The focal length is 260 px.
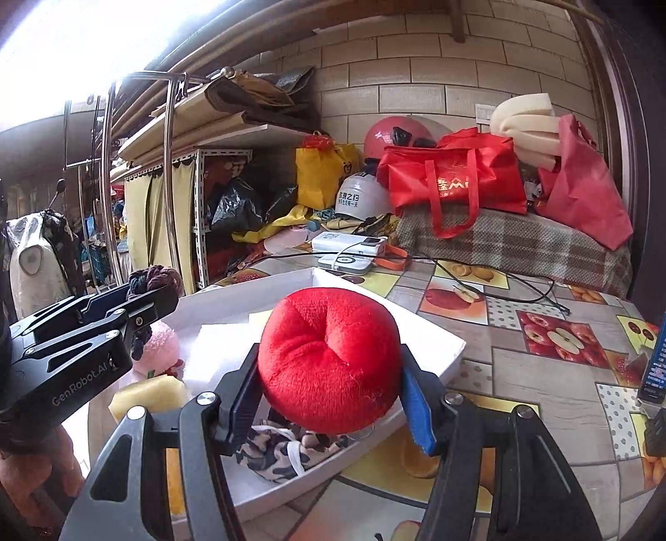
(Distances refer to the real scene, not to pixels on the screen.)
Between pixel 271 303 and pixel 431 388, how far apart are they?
0.29m

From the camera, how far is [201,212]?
0.90 metres

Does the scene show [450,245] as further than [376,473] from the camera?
Yes

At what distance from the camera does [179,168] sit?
0.89 m

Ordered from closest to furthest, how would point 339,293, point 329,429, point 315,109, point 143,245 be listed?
point 329,429
point 339,293
point 315,109
point 143,245

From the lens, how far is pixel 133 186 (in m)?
1.18

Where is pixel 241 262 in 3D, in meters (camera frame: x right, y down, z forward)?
(-0.368, -0.083, 1.020)

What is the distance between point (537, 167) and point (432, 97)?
48.7cm

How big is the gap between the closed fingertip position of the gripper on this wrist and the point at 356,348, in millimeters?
38

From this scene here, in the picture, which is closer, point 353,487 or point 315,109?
point 353,487

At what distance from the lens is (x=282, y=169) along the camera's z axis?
1122 millimetres

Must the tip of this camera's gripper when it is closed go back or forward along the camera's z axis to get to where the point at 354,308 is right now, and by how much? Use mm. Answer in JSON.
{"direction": "back", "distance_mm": 21}

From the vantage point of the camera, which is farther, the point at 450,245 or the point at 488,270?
the point at 450,245

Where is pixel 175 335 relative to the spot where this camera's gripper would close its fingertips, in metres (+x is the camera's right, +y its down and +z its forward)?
(-0.153, 0.015, 0.087)

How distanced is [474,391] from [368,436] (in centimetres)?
13.4

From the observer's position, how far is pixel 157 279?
13.8 cm

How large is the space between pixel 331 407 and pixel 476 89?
43.39 inches

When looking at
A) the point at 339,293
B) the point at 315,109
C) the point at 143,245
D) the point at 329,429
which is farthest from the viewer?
the point at 143,245

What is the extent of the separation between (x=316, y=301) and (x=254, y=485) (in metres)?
0.13

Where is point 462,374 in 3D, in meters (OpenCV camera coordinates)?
(0.132, 0.092, 0.220)

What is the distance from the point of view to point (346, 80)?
34.01 inches

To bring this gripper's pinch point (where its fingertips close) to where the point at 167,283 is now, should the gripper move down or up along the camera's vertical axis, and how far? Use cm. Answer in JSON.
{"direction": "up", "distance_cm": 3.6}

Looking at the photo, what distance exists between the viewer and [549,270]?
48.3cm

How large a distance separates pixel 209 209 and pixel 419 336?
959 millimetres

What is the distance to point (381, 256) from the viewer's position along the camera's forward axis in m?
0.52

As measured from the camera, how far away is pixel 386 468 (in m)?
0.14

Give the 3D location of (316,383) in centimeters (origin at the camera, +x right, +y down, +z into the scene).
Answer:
(-0.5, 3.7, 8.9)
